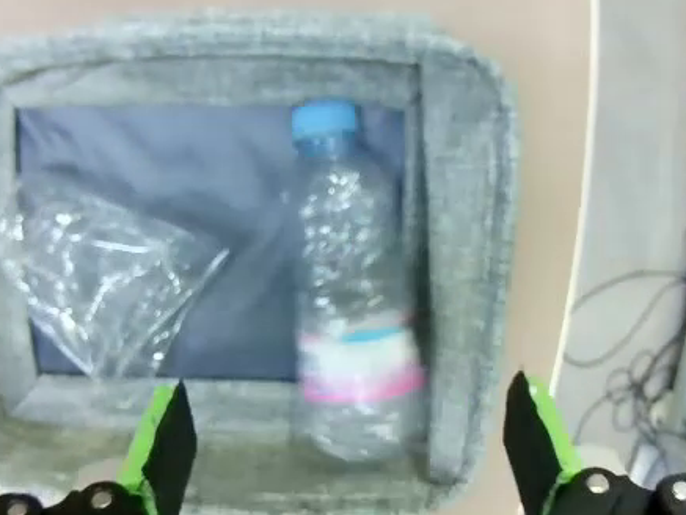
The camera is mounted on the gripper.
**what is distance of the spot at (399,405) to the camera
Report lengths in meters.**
0.309

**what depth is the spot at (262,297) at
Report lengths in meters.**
0.313

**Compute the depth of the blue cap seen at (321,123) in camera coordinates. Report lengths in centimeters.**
28.2

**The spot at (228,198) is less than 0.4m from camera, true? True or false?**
True.

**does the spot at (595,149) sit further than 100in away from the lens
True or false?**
False.

